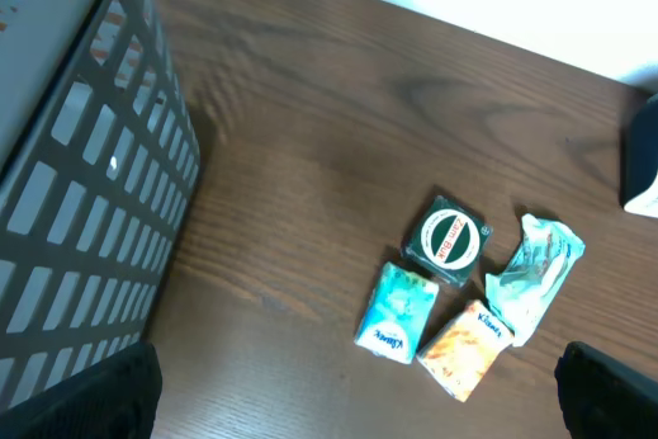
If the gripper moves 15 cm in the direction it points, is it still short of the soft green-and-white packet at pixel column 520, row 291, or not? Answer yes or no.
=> yes
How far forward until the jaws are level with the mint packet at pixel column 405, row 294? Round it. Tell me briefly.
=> 22 cm forward.
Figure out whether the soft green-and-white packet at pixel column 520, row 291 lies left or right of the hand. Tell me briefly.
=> Right, that's it.
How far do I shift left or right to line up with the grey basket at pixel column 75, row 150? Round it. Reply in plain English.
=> 11 cm to the left to line up with the grey basket at pixel column 75, row 150.
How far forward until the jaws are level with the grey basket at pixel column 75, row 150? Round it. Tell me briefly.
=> Estimated 9 cm.
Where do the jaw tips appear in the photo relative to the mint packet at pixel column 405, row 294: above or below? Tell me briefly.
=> In the photo, the jaw tips are below the mint packet at pixel column 405, row 294.
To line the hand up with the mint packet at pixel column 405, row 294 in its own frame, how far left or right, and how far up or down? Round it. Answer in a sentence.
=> The sideways and vertical offset from the gripper's axis to the mint packet at pixel column 405, row 294 is 4 cm to the right and 14 cm down.
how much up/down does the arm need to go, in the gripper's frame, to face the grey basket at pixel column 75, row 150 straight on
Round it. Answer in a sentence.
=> Go 3 cm up.
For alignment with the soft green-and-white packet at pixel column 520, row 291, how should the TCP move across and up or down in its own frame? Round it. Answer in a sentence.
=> To line the gripper up with the soft green-and-white packet at pixel column 520, row 291 in its own frame, it should move 15 cm to the right and 14 cm down.
